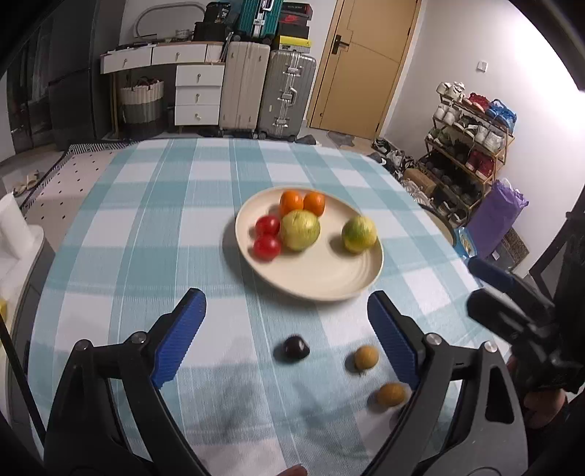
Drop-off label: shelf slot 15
Query: How far from the camera would you say the checked worktop at 154,205 is? Use centimeters.
Result: The checked worktop at 154,205 sits about 34 cm away.
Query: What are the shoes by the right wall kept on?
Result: A tiered rack.
Query: Give the depth of pixel 448,87 relative to the camera. Use centimeters.
Result: The depth is 133 cm.
Query: please estimate depth for pixel 455,185
Use centimeters.
Result: Approximately 152 cm.
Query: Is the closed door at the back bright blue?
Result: No, it's light brown.
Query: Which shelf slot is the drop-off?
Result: The drop-off is shelf slot 15.
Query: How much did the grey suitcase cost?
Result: I can't tell its price from a photo.
